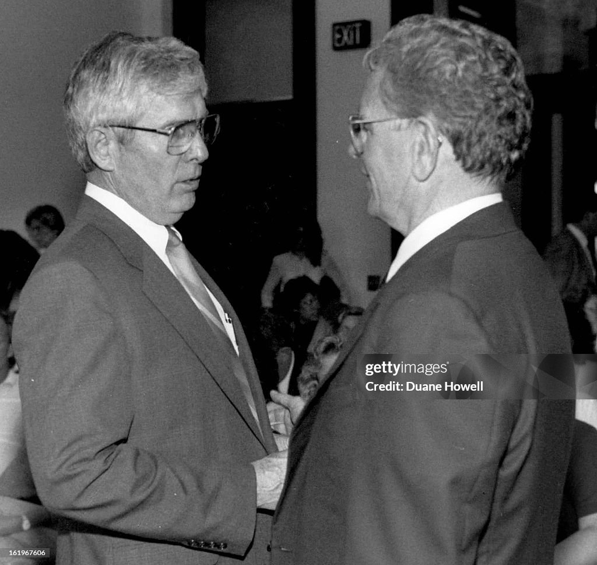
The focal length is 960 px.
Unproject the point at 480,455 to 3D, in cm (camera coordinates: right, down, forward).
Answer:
(23, 22, 123)

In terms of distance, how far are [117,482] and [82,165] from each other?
2.16ft

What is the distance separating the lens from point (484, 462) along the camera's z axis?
124 cm

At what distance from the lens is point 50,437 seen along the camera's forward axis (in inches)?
62.9

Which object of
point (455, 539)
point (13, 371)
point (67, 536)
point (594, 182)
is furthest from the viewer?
point (594, 182)

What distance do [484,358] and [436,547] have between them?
25 centimetres

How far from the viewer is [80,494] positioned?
1.59 metres

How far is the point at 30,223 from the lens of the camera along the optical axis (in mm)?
6652

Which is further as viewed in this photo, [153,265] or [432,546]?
[153,265]

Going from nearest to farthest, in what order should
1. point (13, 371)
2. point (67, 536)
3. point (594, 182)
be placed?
point (67, 536) → point (13, 371) → point (594, 182)

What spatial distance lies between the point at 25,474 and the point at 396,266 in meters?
1.82

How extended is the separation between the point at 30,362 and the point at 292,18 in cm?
589

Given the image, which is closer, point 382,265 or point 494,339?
point 494,339

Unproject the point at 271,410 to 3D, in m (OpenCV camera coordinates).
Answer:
(-0.07, 0.34, 2.56)

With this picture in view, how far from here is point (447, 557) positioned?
1.23 m

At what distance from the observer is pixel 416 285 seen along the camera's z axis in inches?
51.3

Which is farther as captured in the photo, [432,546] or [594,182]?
[594,182]

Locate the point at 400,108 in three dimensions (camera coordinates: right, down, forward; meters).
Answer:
(0.16, -0.26, 1.47)

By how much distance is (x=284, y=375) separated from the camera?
4.33 metres

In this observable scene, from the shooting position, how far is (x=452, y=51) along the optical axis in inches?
56.6

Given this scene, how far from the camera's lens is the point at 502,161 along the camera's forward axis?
1.46m

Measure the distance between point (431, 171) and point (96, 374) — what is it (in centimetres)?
65

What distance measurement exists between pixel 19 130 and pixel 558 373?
6094 millimetres
